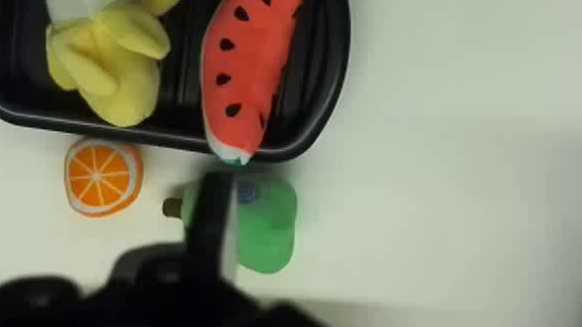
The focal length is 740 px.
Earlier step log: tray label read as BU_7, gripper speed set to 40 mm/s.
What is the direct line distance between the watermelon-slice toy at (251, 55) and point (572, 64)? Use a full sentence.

A string stretched from the watermelon-slice toy at (251, 55) to point (572, 64) would measure 0.226 m.

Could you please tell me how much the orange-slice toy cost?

Sorry, the photo can't show that.

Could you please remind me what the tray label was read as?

It was BU_7.

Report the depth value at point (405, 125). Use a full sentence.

From the lens, point (405, 125) is about 0.525 m away.

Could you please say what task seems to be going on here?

The gripper seems to be picking up soft toy fruits, perhaps to put them in a black tray.

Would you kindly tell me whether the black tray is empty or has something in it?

The black tray has soft toys in it.

